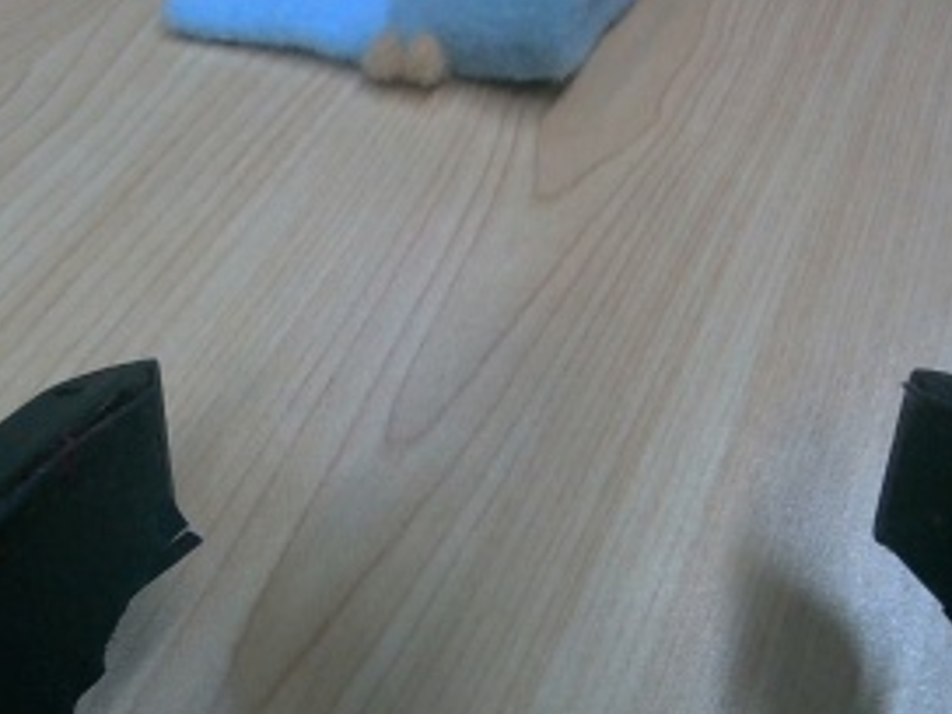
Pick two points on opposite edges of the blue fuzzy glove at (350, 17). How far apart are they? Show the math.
Real size ≈ 10.7 cm
Endpoints: (166, 17), (617, 17)
Apparent size = 617 - 166 = 451 px
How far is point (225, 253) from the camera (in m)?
0.146
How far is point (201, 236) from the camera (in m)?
0.149
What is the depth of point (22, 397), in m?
0.131
